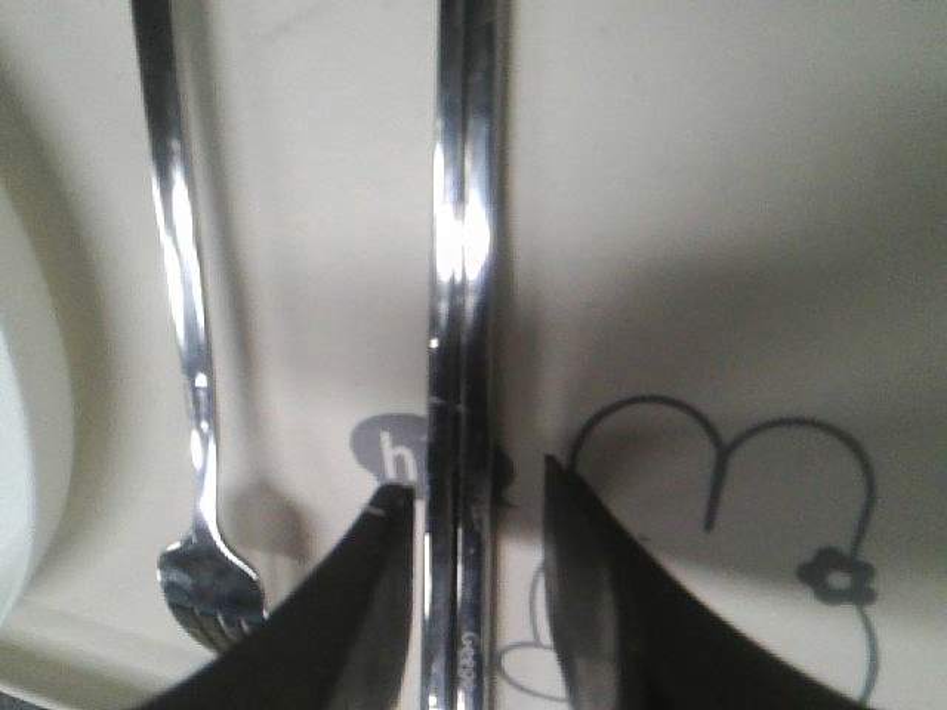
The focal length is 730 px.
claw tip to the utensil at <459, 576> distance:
3 cm.
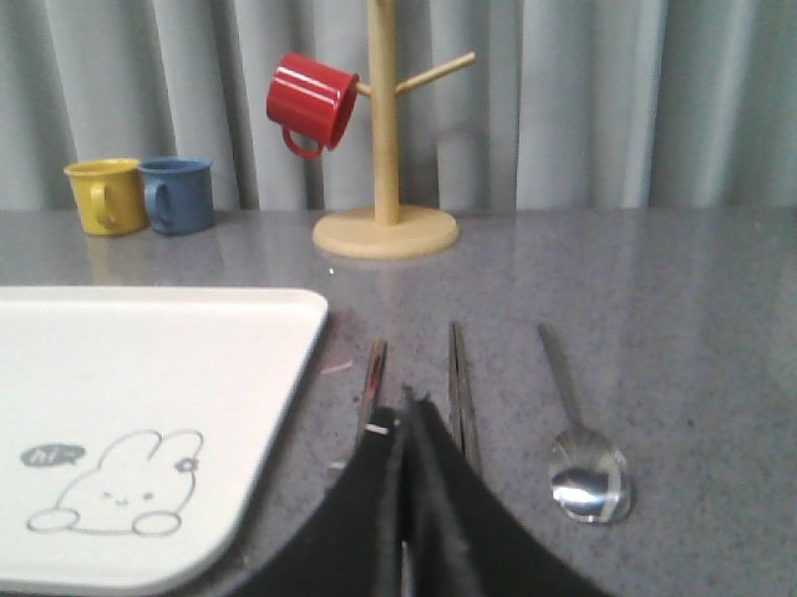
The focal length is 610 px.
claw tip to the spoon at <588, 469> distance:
20 cm.
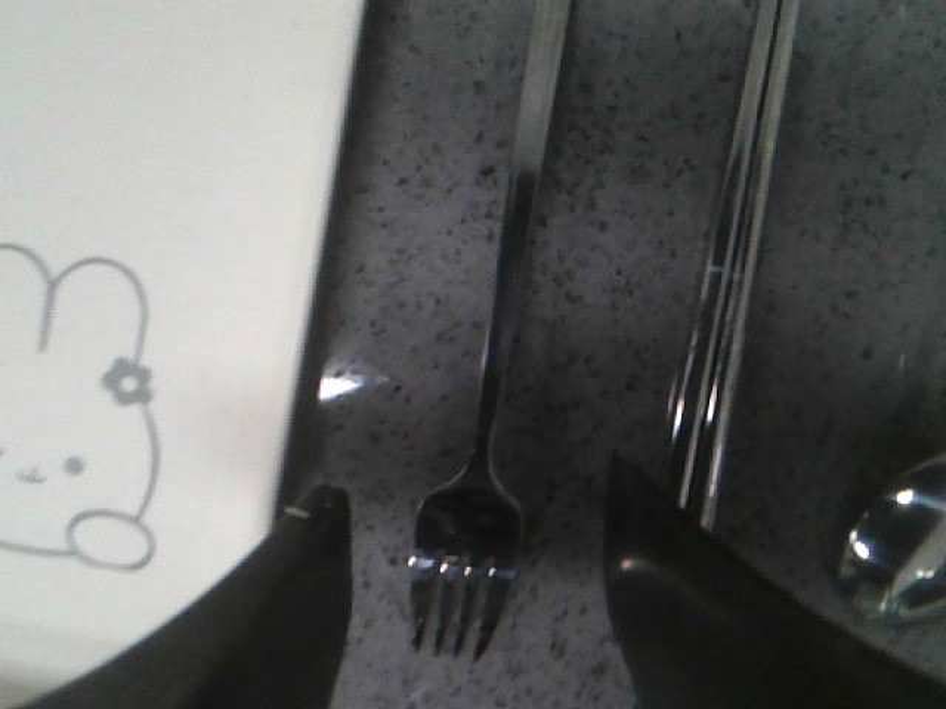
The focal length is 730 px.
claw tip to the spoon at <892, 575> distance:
12 cm.
